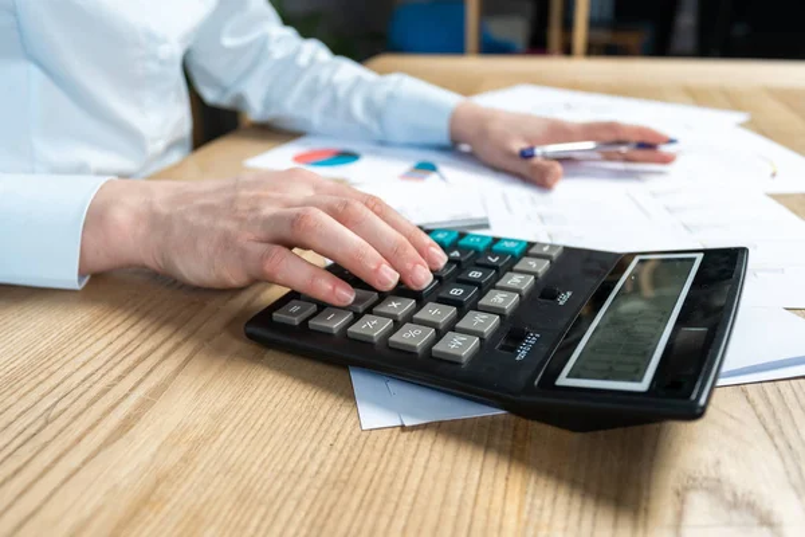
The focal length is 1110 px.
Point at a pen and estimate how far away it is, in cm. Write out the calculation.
Location: (582, 148)
Edges: (519, 153), (675, 142)
Size in pixels = √((675 − 519)² + (153 − 142)²) = 156 px
Physical size ≈ 10.0 cm
Distance = focal length × physical size ÷ size in pixels = 1110 × 10.0 ÷ 156 = 71.2 cm
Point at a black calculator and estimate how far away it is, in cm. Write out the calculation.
Location: (535, 330)
Edges: (246, 326), (729, 330)
Size in pixels = √((729 − 246)² + (330 − 326)²) = 483 px
Physical size ≈ 21.2 cm
Distance = focal length × physical size ÷ size in pixels = 1110 × 21.2 ÷ 483 = 48.7 cm
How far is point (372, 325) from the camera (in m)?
0.49
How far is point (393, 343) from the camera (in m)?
0.48
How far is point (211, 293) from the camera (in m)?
0.56
